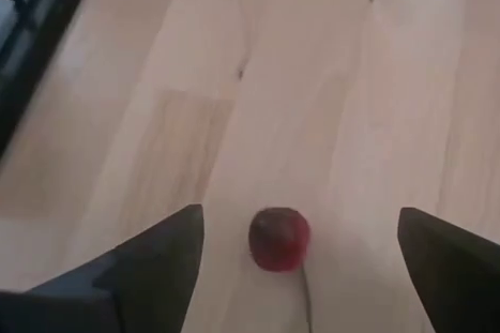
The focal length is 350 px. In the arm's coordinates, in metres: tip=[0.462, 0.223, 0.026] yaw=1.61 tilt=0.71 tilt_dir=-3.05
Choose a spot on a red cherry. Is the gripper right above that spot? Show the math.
Red cherry: at (278, 238)
Spot straight below the gripper: (303, 235)
Offset right in the picture ≈ -0.008 m
Offset up in the picture ≈ -0.002 m
Picture right, in the arm's axes = (cos(yaw), sin(yaw)) = (cos(1.61), sin(1.61)) = (-0.039, 0.999)
Picture up, in the arm's axes = (-sin(yaw), cos(yaw)) = (-0.999, -0.039)
Move = offset right · picture right + offset up · picture up = -0.008 · (-0.039, 0.999) + (-0.002) · (-0.999, -0.039) = (0.002, -0.008) m
New position = tip + move = (0.462, 0.223) + (0.002, -0.008) = (0.464, 0.215) m
Distance to move = √(0.002² + (-0.008)²) = 0.008 m
Lined up (within 0.02 m)? 0.008 < 0.02, so yes
